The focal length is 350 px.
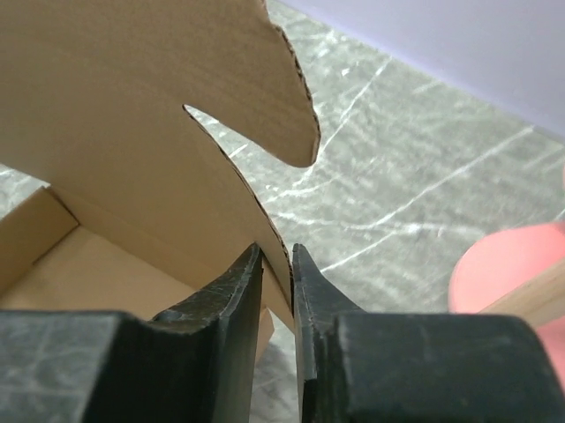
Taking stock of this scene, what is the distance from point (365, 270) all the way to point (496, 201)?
0.197 meters

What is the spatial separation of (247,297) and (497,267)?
0.329 metres

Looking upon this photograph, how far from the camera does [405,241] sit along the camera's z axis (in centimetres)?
38.6

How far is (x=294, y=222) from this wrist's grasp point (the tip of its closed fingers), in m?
0.247

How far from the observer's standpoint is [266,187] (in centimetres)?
42.2

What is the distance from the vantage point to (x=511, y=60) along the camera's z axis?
1.576 ft

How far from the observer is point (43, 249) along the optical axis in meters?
0.346

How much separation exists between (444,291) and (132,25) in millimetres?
360

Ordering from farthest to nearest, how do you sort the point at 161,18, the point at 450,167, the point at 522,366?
the point at 450,167
the point at 161,18
the point at 522,366

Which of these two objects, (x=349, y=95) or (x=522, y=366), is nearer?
(x=522, y=366)

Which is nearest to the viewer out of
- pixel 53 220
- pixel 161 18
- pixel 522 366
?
pixel 522 366

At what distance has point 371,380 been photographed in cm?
3.0

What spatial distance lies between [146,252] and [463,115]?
1.528ft

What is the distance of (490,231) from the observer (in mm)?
398

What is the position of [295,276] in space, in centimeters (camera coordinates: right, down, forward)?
(0.2, 2.0, 10.6)

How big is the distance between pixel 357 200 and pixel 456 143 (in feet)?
0.590

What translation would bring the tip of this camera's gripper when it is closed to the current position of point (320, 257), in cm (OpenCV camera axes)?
(3.9, 3.3, 22.3)

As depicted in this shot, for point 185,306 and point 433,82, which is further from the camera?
point 433,82

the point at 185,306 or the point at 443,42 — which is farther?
the point at 443,42

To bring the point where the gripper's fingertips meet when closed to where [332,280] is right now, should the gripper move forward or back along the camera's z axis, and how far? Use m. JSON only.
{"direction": "forward", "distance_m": 0.209}

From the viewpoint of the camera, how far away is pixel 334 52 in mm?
585

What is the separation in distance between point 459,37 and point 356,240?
1.183 ft

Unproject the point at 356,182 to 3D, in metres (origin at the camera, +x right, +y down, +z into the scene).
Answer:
(0.083, -0.033, 0.430)

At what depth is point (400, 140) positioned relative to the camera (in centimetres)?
47.4

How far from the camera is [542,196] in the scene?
0.427 metres

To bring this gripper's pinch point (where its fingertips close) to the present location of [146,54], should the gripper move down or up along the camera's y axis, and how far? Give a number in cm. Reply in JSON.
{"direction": "up", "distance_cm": 6.0}

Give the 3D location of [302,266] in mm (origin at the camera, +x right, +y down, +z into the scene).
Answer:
(4, 18, 113)
